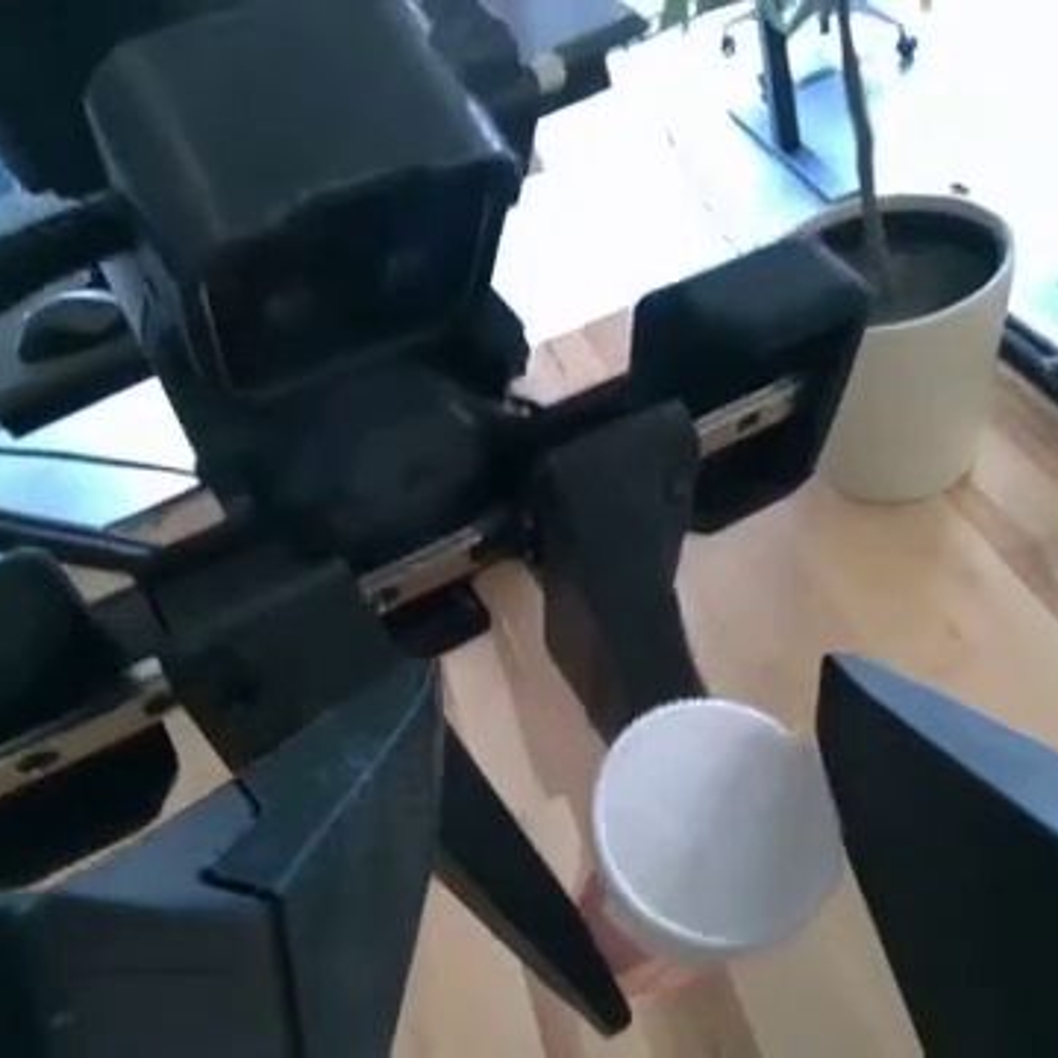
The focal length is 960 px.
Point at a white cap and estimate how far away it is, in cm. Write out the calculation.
Position in the image: (718, 841)
Edges: (687, 700), (740, 953)
Size in pixels = √((740 − 687)² + (953 − 700)²) = 258 px
Real size ≈ 2.7 cm
Distance from the camera = focal length × real size ÷ size in pixels = 960 × 2.7 ÷ 258 = 10.0 cm
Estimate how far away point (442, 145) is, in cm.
12.6
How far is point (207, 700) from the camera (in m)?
0.143
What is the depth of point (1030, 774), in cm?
7.6
